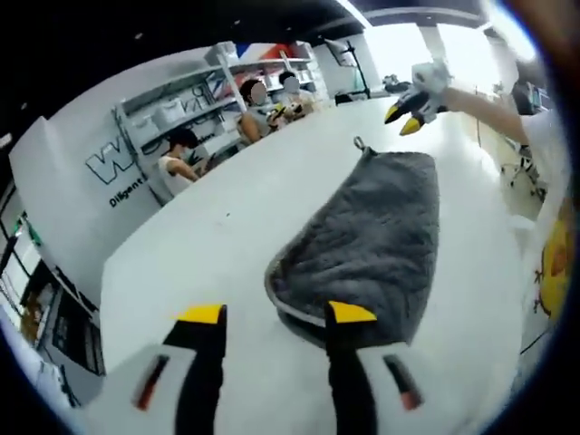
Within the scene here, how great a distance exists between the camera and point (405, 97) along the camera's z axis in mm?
292

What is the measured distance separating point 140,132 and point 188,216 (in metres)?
1.919

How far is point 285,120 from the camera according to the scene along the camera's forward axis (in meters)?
1.508

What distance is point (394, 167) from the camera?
0.984 ft

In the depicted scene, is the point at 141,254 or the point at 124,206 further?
the point at 124,206

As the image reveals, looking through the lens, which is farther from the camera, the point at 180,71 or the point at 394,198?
the point at 180,71

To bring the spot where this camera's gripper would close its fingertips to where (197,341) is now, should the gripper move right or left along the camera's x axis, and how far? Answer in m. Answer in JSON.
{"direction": "left", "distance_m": 0.037}

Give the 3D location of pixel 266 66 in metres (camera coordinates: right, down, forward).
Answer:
(-0.394, -3.275, 3.137)

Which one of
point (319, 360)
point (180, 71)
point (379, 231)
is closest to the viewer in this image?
point (319, 360)

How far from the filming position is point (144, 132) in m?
1.590

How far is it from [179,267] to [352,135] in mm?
728

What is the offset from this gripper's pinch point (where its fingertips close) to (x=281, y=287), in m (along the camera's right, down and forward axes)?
(-0.001, 0.023, 0.070)

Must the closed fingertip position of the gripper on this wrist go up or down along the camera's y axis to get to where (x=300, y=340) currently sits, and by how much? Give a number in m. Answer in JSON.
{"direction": "down", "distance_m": 0.080}

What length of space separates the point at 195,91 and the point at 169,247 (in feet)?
11.158

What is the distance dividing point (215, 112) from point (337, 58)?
2342 mm

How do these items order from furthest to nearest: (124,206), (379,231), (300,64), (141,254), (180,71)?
(300,64) > (180,71) > (124,206) > (141,254) > (379,231)

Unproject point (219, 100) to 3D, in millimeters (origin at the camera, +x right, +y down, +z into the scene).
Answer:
(-1224, -2217, 2922)

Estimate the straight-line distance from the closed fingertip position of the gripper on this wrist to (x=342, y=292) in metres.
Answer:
0.074

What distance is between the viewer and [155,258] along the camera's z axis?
436mm

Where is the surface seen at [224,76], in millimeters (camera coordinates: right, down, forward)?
(-1125, -2626, 2675)

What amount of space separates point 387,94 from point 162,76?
3.897 meters

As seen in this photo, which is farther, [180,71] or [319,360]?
[180,71]

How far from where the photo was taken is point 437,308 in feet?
0.448

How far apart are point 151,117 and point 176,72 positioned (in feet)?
4.536

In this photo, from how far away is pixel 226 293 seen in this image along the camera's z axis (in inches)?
10.45

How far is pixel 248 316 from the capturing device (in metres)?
0.221

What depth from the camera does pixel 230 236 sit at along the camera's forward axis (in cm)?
38.6
